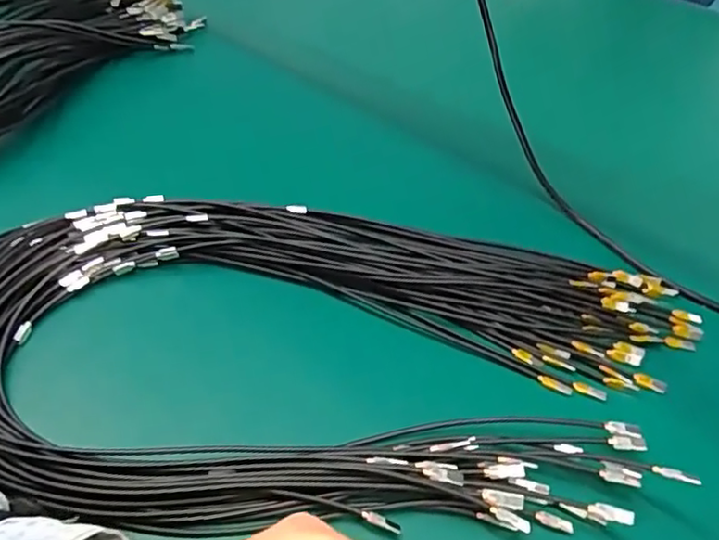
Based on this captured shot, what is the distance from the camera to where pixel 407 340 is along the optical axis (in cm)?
48.3

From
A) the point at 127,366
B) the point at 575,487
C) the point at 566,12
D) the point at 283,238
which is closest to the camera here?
the point at 575,487

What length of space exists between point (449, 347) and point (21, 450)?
298mm

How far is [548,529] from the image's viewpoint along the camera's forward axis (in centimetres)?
38.1

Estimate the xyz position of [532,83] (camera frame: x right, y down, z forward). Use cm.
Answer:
(26.4, -28.6, 97.3)

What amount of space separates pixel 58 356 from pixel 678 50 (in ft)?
2.894

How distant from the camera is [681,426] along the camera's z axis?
44.4 centimetres

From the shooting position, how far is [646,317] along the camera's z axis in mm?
503

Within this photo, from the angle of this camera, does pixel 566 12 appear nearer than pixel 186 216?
No

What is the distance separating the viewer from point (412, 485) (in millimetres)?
377

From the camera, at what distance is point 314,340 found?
0.489 m

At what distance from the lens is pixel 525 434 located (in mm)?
411

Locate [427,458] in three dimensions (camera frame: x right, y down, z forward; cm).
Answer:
(4.2, 11.8, 38.8)

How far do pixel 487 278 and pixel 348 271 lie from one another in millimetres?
110

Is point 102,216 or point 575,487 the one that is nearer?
point 575,487

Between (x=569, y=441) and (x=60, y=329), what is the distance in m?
0.372

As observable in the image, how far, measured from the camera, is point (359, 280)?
1.627 feet

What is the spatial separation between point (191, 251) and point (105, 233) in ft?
0.236

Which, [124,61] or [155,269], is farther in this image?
[124,61]

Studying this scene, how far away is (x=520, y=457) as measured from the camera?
398mm

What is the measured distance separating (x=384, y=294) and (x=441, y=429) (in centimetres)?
12.1

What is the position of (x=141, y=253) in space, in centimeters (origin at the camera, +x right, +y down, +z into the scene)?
(-17.9, -1.3, 50.1)

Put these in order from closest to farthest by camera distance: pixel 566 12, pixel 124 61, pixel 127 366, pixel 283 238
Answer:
pixel 127 366
pixel 283 238
pixel 124 61
pixel 566 12
